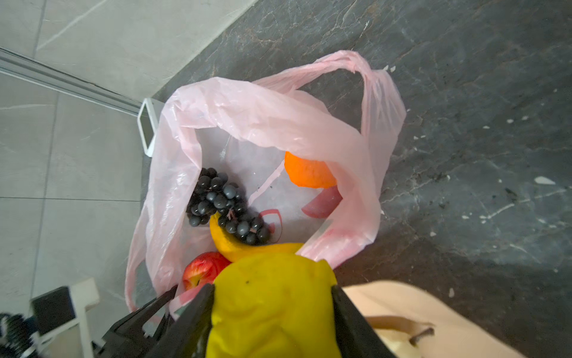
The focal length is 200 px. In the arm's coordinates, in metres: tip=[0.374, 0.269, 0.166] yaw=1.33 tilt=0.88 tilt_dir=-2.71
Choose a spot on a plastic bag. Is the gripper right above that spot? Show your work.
Plastic bag: pixel (263, 118)
Going straight down, the gripper lands at: (271, 293)
Gap right in the image ≈ -0.042 m
Gap up in the image ≈ 0.112 m
Image right, in the arm's axes = (cos(yaw), sin(yaw)) = (cos(1.33), sin(1.33)) = (0.238, 0.971)
Image up, in the arm's axes = (-sin(yaw), cos(yaw)) = (-0.971, 0.238)
Move = gap right · image right + gap up · image up = -0.042 · (0.238, 0.971) + 0.112 · (-0.971, 0.238) = (-0.119, -0.014) m
Goal = tip + move = (0.374, 0.269) + (-0.119, -0.014) = (0.255, 0.255) m
Length of the move = √((-0.119)² + (-0.014)²) = 0.120 m
Lined up (within 0.02 m)? 0.120 ≥ 0.02, so no
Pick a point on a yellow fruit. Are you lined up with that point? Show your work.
Yellow fruit: pixel (235, 250)
Going straight down, the gripper lands at: (271, 293)
Gap right in the image ≈ -0.158 m
Gap up in the image ≈ -0.009 m, after correcting for the viewing angle (in raw pixels, the point is above the landing spot)
Image right, in the arm's axes = (cos(yaw), sin(yaw)) = (cos(1.33), sin(1.33)) = (0.238, 0.971)
Image up, in the arm's axes = (-sin(yaw), cos(yaw)) = (-0.971, 0.238)
Move = gap right · image right + gap up · image up = -0.158 · (0.238, 0.971) + (-0.009) · (-0.971, 0.238) = (-0.029, -0.156) m
Goal = tip + move = (0.374, 0.269) + (-0.029, -0.156) = (0.345, 0.113) m
Length of the move = √((-0.029)² + (-0.156)²) = 0.159 m
Lined up (within 0.02 m)? 0.159 ≥ 0.02, so no
